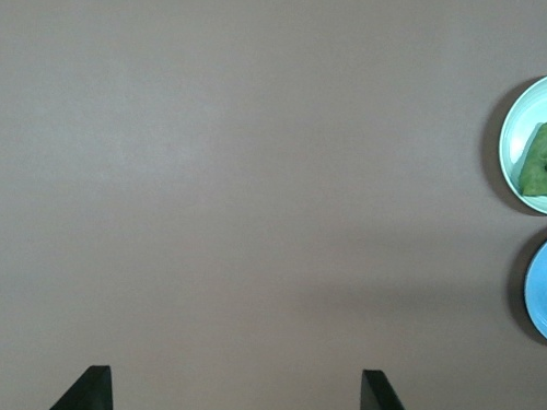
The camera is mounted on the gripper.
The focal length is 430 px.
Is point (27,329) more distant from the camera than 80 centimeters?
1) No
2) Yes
1
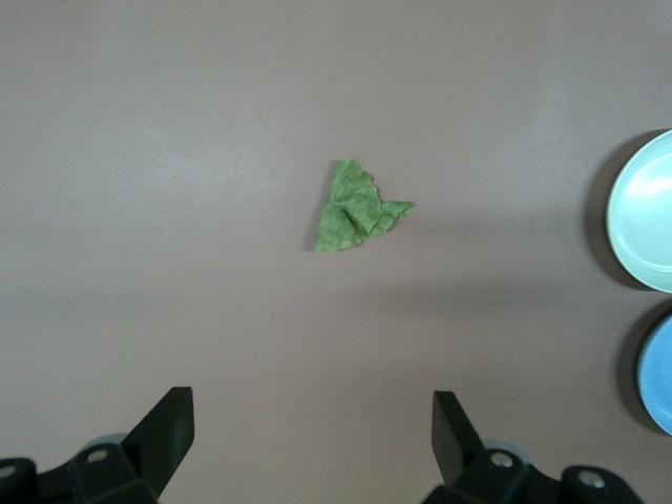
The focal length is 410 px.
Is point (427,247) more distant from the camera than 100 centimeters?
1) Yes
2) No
2
